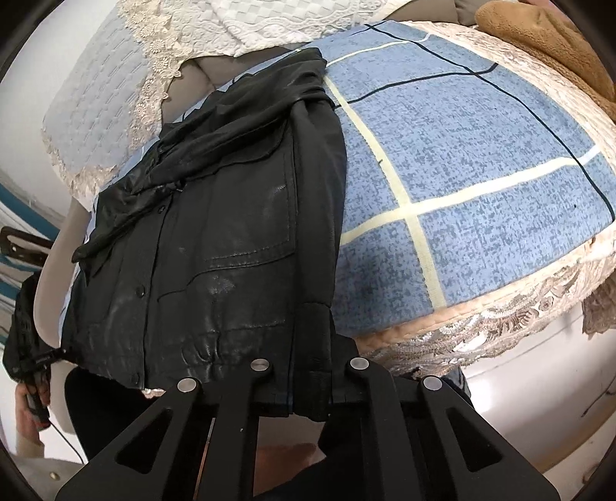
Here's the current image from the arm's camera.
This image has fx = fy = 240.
Operator: Need depth of the spot at (233, 326) from the camera. Tell me briefly.
Robot: 12.8 centimeters or so.
Operator: At what distance from the camera does the spot at (346, 254) appear? Answer in a sentence.
Robot: That's 13.0 centimeters.
Operator: Tell me how far into the scene the spot at (121, 192) sits, measured from the camera. Tell me briefly.
Robot: About 34.4 centimeters from the camera.
